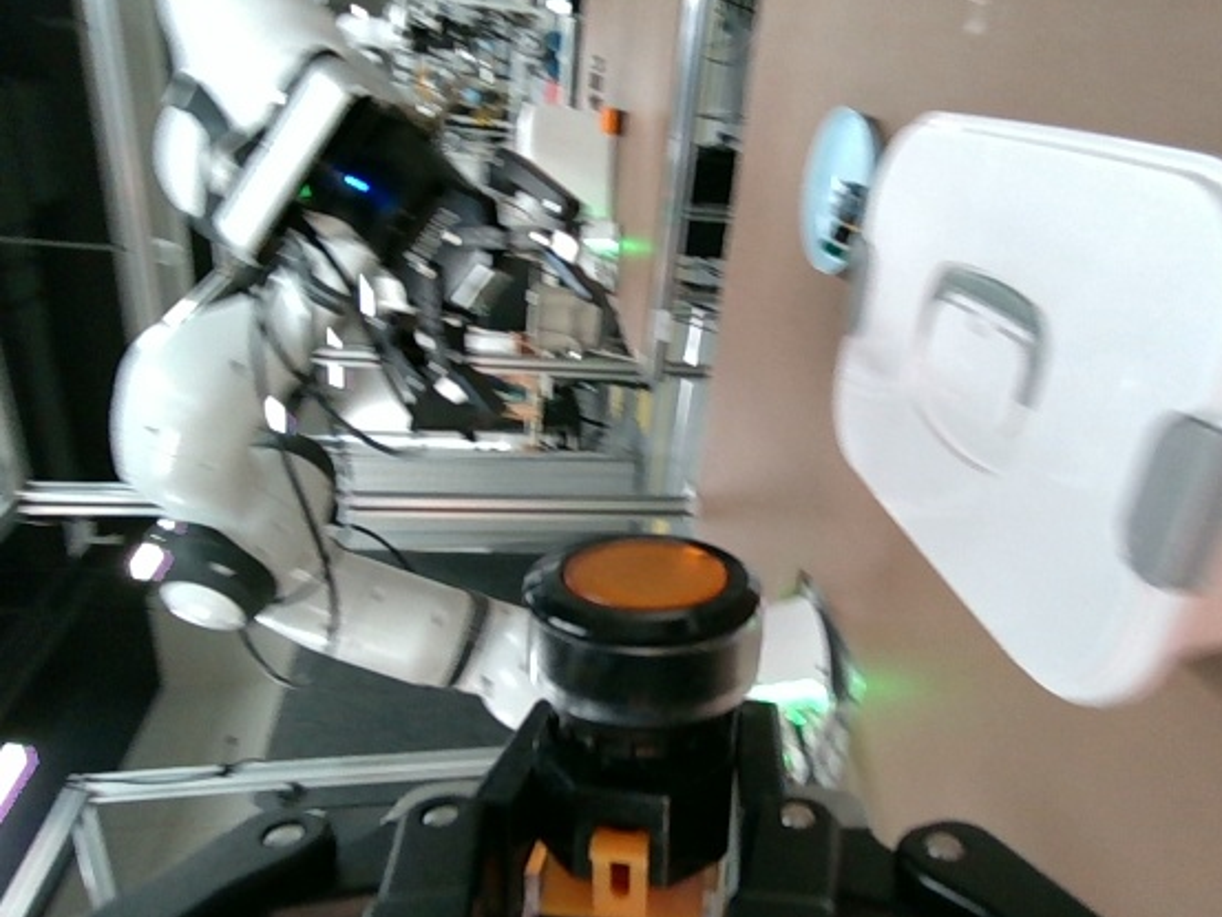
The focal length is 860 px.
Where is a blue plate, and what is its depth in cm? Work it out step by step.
Position in the image: (836, 188)
Edges: (815, 265), (858, 112)
Span in the image = √((858 − 815)² + (265 − 112)²) = 159 px
Actual span ≈ 18.0 cm
Depth = focal length × actual span ÷ span in the image = 860 × 18.0 ÷ 159 = 97.4 cm
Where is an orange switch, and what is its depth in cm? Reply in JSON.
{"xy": [646, 599], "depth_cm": 12.8}
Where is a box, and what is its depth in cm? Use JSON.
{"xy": [1061, 416], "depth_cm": 37.3}
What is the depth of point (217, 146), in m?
0.433
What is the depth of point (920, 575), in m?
0.801
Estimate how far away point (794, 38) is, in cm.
118.4
